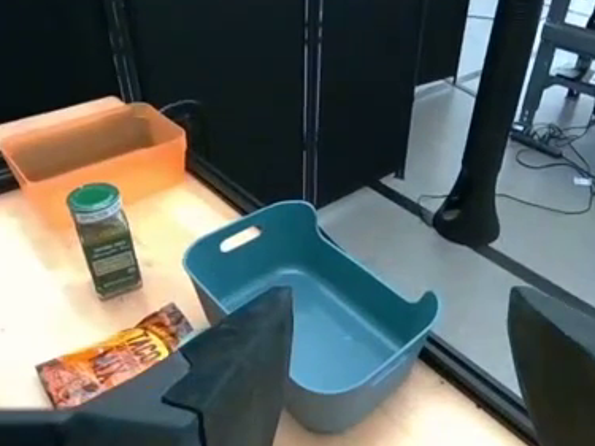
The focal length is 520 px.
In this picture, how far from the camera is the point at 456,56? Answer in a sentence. The scene depth at the point at 456,56 is 303cm.
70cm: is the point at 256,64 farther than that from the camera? Yep
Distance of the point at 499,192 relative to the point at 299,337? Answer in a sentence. The point at 299,337 and the point at 499,192 are 195cm apart.
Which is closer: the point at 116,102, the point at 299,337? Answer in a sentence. Weighing the point at 116,102 against the point at 299,337 for camera distance, the nearer is the point at 299,337.
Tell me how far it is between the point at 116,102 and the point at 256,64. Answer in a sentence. The point at 116,102 and the point at 256,64 are 73cm apart.
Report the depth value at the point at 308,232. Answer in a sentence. Measured from the camera, the point at 308,232 is 52cm away.
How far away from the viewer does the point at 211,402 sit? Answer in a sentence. In this image, the depth of the point at 211,402 is roughly 6cm.
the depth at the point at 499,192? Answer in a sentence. From where the picture was taken, the point at 499,192 is about 219cm away.
